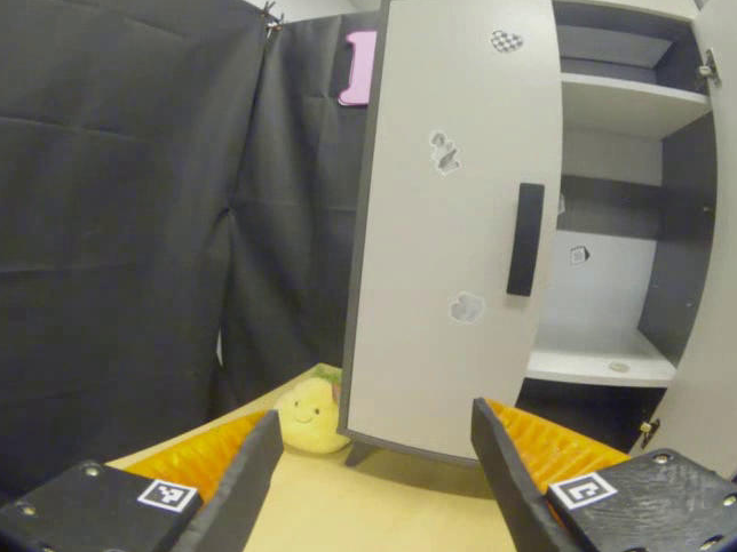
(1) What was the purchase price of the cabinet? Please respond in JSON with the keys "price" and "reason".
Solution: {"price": null, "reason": "The purchase price cannot be determined from the photo."}
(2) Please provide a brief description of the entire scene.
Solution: A light-coloured cabinet with one door closed and another open stands on a pale wooden surface, with shelves visible inside. A smiling yellow plush toy sits beside it, and black fabric hangs to the left. Two gripper fingers with orange pads extend into the foreground.
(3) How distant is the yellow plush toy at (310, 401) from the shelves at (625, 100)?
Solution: Best guess: 824 millimetres.
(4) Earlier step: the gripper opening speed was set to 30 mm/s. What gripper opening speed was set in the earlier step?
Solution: 30 mm/s
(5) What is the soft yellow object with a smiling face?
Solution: A plush toy
